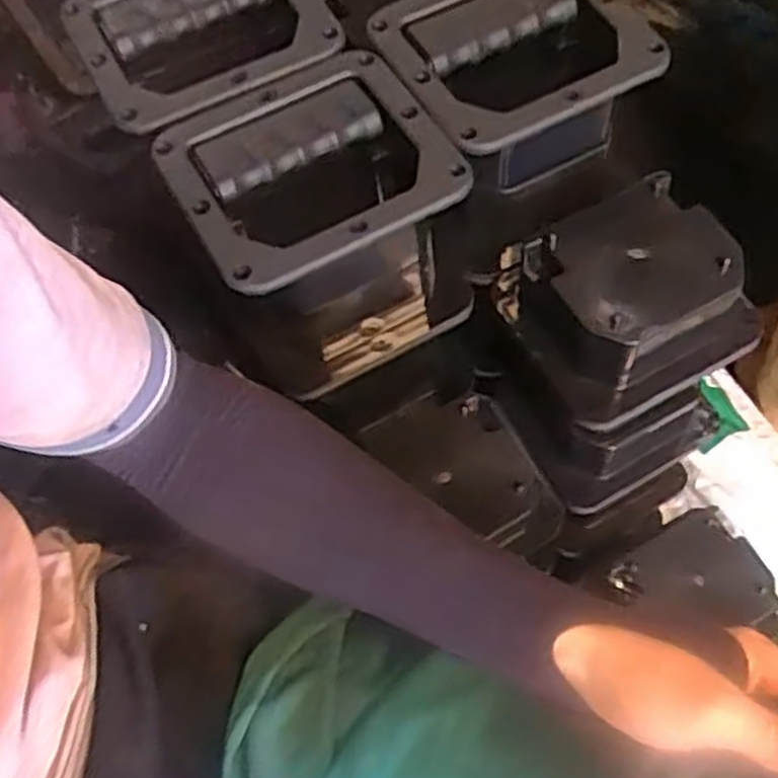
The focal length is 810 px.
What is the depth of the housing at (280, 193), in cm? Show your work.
Opposite edges: (273, 83), (400, 355)
Physical size ≈ 18.8 cm
Size in pixels = √((400 − 273)² + (355 − 83)²) = 300 px
Distance = focal length × physical size / size in pixels = 810 × 18.8 / 300 = 50.8 cm
